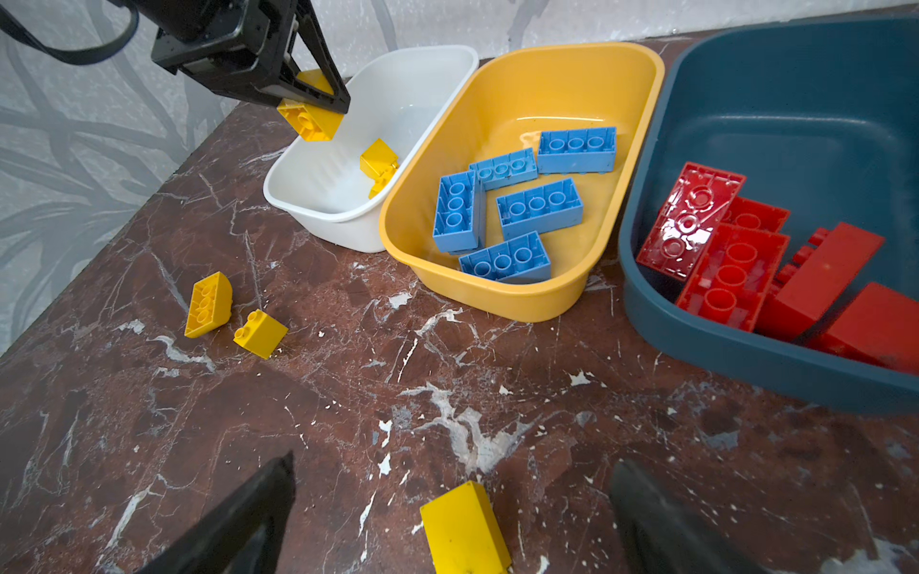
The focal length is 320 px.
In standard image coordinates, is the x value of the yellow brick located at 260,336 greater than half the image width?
no
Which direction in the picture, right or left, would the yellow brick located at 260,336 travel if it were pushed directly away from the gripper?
left
